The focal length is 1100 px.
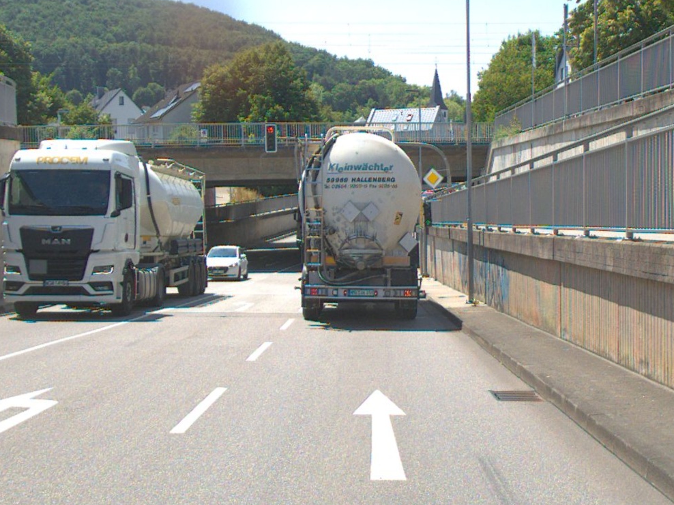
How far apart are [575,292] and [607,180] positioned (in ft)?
7.45

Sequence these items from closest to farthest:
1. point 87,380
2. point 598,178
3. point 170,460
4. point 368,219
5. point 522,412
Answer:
point 170,460
point 522,412
point 87,380
point 598,178
point 368,219

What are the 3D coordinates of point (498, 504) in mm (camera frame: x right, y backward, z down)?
(987, -6691, 1469)

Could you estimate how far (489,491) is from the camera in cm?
699

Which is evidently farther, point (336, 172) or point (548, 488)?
point (336, 172)

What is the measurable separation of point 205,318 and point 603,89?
1294 centimetres

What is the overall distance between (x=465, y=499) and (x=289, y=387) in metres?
5.87

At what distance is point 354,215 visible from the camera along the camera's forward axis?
21.5m

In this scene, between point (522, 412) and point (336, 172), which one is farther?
point (336, 172)

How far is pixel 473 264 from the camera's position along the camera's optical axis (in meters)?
30.2

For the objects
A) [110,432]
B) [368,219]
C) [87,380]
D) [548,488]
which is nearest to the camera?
[548,488]

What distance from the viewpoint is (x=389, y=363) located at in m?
14.8

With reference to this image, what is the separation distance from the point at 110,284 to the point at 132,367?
34.5 feet

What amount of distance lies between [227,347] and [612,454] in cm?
982

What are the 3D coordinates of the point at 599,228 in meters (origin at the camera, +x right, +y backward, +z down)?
(3.48, -14.45, -0.30)

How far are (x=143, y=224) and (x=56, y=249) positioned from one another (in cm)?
284

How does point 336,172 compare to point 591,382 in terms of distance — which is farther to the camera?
point 336,172

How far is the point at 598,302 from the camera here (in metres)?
14.0

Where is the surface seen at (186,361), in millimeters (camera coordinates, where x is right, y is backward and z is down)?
(-2036, -15094, 1409)

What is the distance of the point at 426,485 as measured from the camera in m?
7.23

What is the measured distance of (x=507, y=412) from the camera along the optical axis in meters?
10.3

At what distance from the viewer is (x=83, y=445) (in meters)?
8.77

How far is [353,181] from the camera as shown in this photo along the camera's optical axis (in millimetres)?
21551
